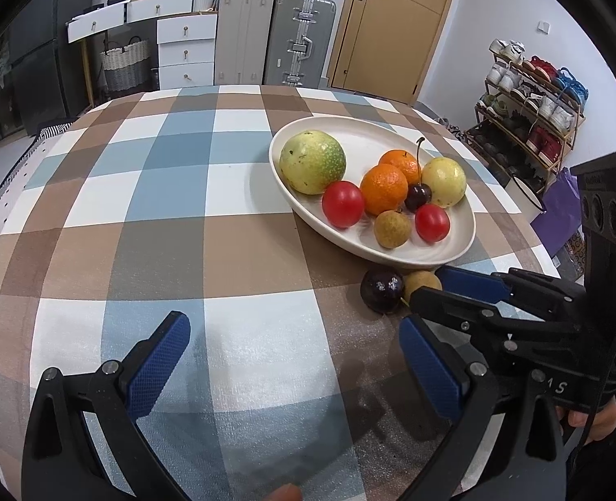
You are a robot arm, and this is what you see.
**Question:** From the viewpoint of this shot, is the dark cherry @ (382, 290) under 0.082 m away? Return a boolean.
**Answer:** False

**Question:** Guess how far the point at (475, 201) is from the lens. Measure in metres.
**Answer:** 0.286

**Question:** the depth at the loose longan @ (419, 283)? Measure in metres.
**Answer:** 0.150

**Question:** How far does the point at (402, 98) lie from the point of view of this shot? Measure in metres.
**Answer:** 2.441

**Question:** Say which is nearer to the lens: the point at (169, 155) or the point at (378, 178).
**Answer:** point at (378, 178)

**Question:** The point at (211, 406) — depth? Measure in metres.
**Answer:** 0.107

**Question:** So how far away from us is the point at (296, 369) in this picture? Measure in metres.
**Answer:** 0.130

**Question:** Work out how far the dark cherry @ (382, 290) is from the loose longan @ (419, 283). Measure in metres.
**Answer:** 0.026

